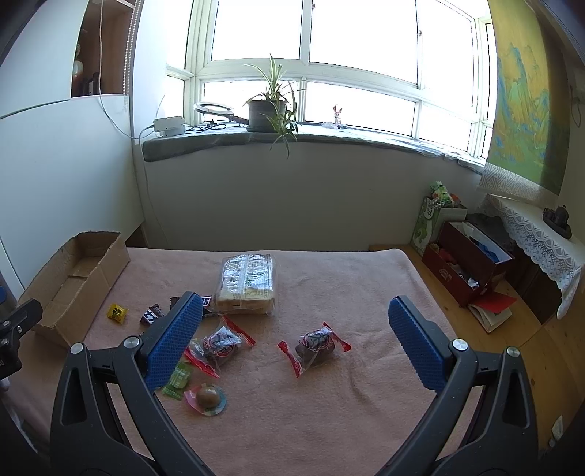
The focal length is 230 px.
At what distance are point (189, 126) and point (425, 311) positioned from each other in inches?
59.62

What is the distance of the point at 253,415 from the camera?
0.576 ft

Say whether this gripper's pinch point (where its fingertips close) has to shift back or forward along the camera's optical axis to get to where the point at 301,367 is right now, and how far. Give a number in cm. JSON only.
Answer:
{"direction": "forward", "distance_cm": 8.9}

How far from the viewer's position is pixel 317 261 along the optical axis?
41.7 cm

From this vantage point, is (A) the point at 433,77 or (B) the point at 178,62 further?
(A) the point at 433,77

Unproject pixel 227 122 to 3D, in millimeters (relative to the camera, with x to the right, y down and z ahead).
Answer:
(-357, -589, 1091)

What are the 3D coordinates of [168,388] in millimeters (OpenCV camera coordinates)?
(-145, 182, 183)

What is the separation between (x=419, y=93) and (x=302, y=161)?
1339 millimetres

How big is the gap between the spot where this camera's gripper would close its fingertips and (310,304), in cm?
21.6

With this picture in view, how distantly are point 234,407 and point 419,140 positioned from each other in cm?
184.8

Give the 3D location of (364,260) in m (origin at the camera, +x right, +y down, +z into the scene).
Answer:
(0.141, 0.057, 0.427)

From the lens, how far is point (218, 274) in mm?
379

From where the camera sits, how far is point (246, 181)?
0.759 metres

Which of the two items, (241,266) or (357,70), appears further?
(357,70)

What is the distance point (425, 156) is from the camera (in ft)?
2.502

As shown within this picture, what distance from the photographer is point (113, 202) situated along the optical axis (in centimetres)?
58.6

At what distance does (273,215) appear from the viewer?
82.5cm

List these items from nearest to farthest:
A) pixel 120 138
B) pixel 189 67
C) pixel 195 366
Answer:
pixel 195 366 → pixel 120 138 → pixel 189 67

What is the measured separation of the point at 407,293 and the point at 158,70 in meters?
1.194

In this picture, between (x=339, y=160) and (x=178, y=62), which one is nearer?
(x=339, y=160)

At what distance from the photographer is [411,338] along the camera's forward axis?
78mm

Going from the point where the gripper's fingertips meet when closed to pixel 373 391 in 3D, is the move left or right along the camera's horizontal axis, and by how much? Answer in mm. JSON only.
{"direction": "right", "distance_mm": 91}

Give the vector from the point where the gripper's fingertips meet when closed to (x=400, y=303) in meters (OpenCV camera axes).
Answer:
(0.049, -0.003, -0.037)

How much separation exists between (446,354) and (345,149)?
30.29 inches

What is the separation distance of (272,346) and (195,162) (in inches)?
26.42

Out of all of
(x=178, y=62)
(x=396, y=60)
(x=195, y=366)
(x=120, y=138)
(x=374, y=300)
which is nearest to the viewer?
(x=195, y=366)

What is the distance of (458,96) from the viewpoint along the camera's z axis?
128.2cm
